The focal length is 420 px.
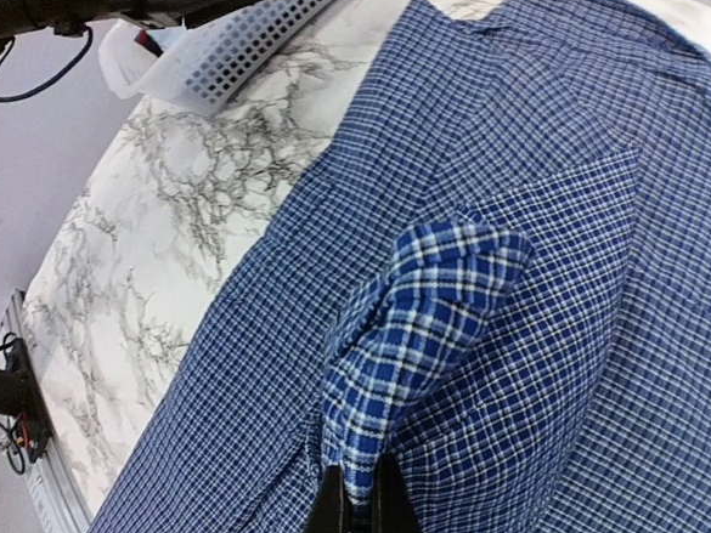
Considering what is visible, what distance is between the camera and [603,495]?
0.166 m

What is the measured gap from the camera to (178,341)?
1.081 ft

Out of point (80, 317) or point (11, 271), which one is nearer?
point (80, 317)

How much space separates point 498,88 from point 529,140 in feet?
0.166

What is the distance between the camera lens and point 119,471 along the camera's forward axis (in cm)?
31.4

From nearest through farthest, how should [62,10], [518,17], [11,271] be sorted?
[62,10] → [518,17] → [11,271]

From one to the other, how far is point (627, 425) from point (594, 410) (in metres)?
0.021

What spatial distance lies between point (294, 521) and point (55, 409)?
1.193ft

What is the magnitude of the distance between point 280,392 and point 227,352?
50 mm

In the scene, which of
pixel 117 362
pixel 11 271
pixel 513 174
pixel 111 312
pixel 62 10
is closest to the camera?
pixel 62 10

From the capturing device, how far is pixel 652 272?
0.628 ft

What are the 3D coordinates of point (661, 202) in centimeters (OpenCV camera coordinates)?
(18.3, -3.9, 20.2)

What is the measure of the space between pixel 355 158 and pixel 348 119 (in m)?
0.040

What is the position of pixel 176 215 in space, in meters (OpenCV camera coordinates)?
(-0.175, -0.051, 0.385)

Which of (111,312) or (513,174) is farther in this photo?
(111,312)

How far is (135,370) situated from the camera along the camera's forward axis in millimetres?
343

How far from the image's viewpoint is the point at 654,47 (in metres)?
0.220

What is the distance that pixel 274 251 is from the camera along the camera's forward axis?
0.946 ft

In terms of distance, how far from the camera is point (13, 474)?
40.6 centimetres

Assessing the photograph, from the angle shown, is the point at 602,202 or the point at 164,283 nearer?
the point at 602,202

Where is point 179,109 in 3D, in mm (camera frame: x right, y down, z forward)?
(-214, -192, 457)

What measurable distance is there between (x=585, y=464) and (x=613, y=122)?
0.673 feet

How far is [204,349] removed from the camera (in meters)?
0.284
